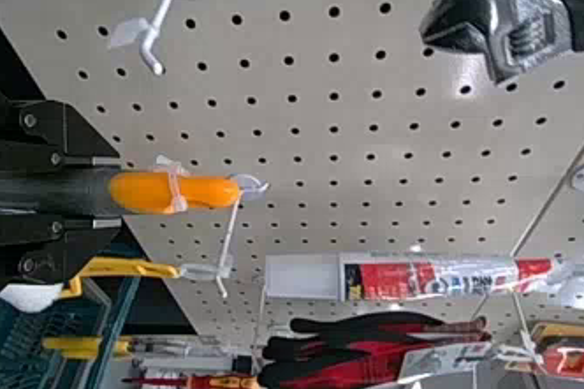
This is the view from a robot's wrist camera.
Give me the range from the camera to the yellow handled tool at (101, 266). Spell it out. Thirty centimetres.
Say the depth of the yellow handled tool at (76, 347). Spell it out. Forty-one centimetres.
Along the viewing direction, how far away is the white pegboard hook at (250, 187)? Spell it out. Thirty-three centimetres.
